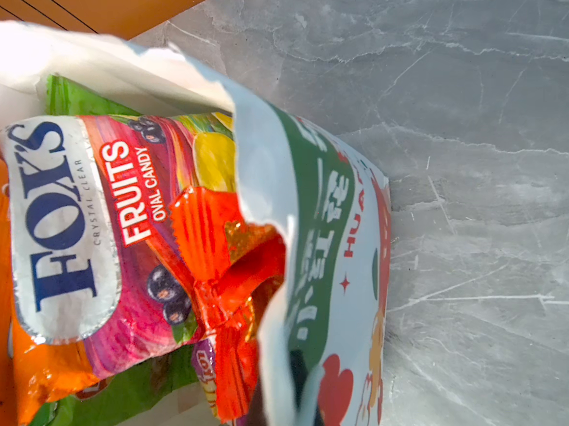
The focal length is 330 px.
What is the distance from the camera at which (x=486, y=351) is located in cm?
25.8

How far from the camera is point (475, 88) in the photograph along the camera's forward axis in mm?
285

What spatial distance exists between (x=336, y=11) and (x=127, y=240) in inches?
13.42

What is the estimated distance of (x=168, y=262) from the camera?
13.7 cm

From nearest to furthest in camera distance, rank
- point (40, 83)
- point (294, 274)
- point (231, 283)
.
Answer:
point (294, 274) → point (231, 283) → point (40, 83)

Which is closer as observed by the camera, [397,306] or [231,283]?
[231,283]

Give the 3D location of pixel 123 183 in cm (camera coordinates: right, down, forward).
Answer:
(-7.0, -1.3, 14.2)

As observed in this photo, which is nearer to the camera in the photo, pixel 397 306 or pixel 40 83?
pixel 40 83

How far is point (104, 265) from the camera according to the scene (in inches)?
5.12

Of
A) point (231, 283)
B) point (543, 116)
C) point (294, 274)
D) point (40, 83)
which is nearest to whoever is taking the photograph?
point (294, 274)

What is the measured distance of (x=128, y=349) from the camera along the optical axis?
12.7 cm

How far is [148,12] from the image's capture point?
485 millimetres

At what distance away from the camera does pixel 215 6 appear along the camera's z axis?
438 millimetres

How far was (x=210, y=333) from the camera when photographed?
114 millimetres

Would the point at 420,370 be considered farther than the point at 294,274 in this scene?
Yes

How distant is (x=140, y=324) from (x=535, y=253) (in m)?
0.276

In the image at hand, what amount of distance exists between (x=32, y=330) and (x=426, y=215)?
274mm

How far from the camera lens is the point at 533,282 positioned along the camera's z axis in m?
0.251

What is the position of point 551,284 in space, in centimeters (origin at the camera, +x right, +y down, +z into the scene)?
(19.7, 4.8, 24.6)

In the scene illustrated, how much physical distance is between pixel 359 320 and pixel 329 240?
45 mm

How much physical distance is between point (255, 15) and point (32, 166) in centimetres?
36.1

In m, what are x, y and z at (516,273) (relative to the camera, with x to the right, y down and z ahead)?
(0.178, 0.043, 0.256)

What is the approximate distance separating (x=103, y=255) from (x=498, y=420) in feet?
0.931
